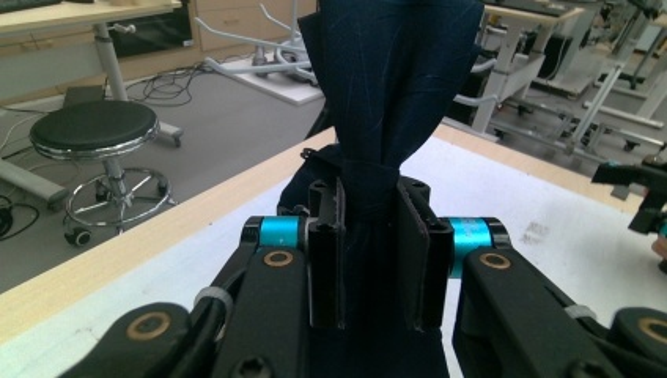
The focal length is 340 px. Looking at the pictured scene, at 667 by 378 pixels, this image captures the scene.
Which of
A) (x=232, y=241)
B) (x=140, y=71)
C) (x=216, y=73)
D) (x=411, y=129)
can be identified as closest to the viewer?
(x=411, y=129)

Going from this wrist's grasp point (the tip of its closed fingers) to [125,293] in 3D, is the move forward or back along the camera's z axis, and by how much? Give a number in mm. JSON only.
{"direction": "forward", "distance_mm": 190}

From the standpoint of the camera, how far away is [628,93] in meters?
2.905

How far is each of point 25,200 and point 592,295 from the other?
169.9 centimetres

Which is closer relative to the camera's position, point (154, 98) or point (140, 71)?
point (154, 98)

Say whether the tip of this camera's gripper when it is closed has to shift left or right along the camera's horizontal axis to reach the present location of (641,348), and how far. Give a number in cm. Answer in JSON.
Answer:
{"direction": "right", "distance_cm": 3.5}

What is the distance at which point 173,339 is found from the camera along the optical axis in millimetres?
52

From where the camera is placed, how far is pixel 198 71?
8.206 feet

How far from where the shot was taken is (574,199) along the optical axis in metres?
0.489

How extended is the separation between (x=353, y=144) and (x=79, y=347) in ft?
0.973

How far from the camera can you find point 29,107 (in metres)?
1.854

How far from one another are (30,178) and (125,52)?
122.4cm

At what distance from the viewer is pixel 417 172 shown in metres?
0.506

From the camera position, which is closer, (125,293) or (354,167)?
(354,167)

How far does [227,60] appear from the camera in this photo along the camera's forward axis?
2667 mm

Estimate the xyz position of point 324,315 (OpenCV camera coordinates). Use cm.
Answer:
(-0.2, 3.1, 8.2)

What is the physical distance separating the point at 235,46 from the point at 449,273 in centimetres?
300.9

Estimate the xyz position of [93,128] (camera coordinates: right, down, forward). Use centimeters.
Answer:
(-66.6, -16.7, 93.9)

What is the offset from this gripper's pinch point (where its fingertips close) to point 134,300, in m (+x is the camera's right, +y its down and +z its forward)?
(-0.185, 0.091, 0.186)

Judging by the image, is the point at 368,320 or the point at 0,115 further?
the point at 0,115

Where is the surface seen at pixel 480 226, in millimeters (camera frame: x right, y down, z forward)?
(36, 9, 83)

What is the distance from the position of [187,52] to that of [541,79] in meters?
2.828

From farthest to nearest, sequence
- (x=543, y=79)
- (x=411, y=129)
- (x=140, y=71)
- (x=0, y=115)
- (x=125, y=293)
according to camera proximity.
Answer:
(x=543, y=79) > (x=140, y=71) > (x=0, y=115) > (x=125, y=293) > (x=411, y=129)

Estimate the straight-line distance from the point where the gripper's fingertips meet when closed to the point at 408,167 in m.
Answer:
0.415

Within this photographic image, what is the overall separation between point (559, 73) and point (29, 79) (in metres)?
3.678

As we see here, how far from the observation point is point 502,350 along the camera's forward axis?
0.176ft

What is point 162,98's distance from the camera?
2.086 m
